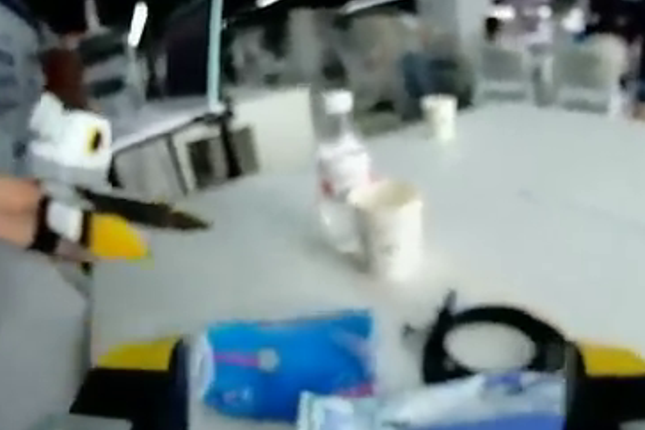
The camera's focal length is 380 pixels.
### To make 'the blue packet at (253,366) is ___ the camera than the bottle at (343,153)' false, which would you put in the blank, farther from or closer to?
farther from

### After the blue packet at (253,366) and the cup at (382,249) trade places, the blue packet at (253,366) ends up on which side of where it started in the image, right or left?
right

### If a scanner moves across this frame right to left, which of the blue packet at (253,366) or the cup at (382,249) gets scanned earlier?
the cup

